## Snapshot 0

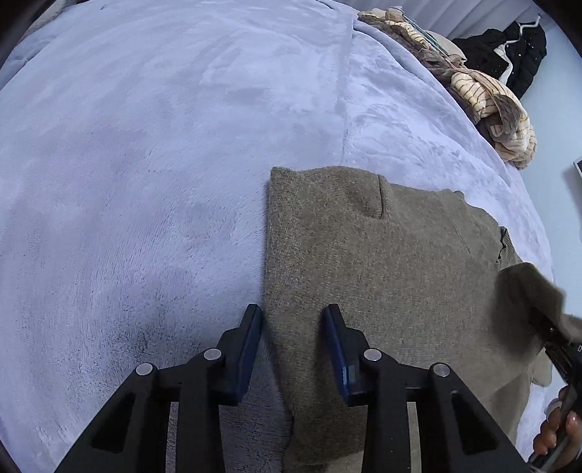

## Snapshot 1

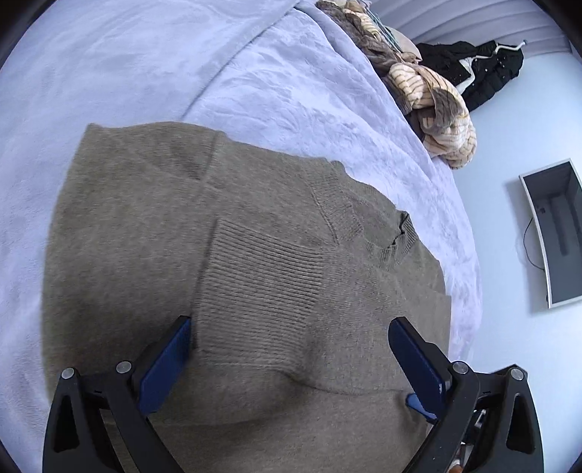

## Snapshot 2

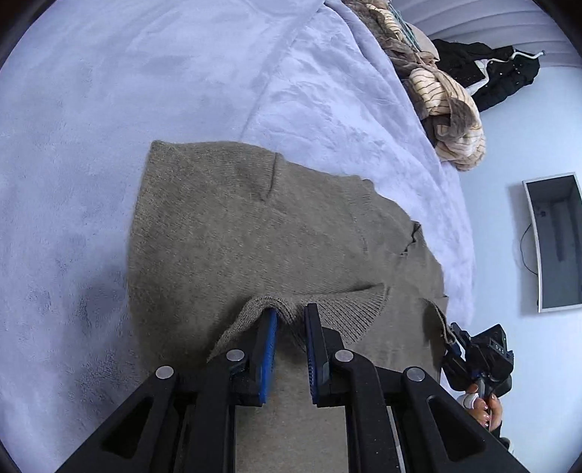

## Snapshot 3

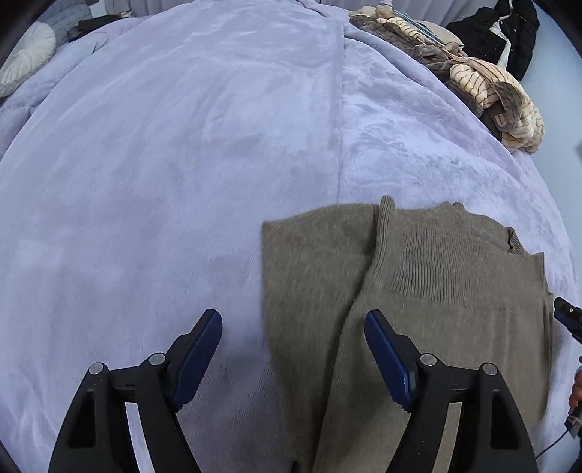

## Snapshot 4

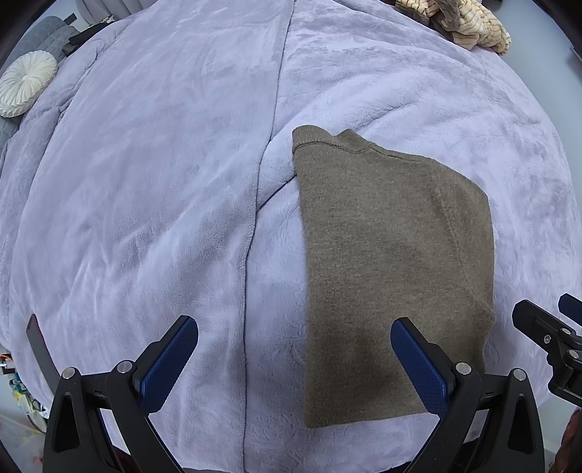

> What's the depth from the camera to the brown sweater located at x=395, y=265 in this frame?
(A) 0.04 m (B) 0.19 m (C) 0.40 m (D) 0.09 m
(B) 0.19 m
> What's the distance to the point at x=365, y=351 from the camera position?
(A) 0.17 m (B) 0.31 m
(A) 0.17 m
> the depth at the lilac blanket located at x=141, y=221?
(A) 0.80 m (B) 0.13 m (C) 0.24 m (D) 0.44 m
(C) 0.24 m
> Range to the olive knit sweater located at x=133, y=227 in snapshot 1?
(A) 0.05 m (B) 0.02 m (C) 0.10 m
(C) 0.10 m
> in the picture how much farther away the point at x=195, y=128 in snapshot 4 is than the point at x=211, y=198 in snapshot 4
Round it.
0.04 m
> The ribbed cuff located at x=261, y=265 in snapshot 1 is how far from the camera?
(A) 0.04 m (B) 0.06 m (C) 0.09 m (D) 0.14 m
(D) 0.14 m
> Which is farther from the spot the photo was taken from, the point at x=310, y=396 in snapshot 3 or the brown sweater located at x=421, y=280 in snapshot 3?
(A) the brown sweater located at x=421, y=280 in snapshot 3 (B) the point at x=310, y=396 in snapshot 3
(A) the brown sweater located at x=421, y=280 in snapshot 3
